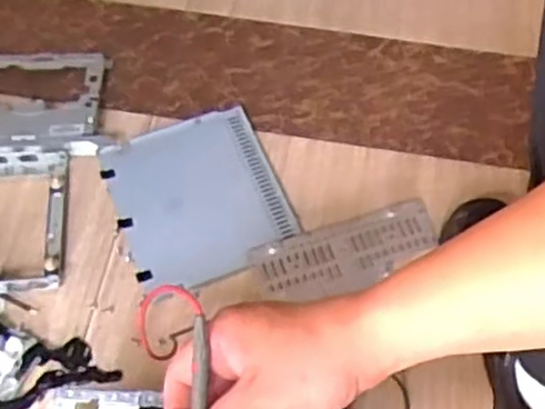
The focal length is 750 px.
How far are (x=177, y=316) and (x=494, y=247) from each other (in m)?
0.385

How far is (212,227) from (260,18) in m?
0.270

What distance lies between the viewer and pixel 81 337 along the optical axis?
0.666 m

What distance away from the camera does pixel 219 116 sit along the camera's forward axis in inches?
30.68

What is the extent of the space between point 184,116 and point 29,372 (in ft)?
0.989

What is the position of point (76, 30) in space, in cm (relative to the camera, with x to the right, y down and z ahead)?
(-22.0, -19.5, 83.8)

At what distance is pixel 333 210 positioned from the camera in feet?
2.406

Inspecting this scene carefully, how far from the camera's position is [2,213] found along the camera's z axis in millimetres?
721

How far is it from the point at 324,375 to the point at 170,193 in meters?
0.388

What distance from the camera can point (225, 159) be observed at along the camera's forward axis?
754 mm

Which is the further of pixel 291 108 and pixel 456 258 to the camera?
pixel 291 108

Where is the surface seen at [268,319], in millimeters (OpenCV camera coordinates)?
(-2, 60, 392)

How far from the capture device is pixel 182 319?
674 mm

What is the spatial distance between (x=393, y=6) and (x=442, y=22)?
64 millimetres

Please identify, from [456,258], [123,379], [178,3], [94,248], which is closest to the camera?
[456,258]

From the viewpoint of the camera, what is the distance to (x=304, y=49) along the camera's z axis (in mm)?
835

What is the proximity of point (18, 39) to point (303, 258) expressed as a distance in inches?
16.33

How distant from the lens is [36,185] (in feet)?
2.397

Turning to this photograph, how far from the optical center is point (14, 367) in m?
0.641

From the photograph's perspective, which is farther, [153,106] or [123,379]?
[153,106]

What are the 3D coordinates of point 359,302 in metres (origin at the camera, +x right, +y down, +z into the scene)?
(0.045, 0.051, 0.386)

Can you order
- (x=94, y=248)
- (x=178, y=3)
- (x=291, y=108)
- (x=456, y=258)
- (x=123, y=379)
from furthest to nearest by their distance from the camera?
(x=178, y=3)
(x=291, y=108)
(x=94, y=248)
(x=123, y=379)
(x=456, y=258)
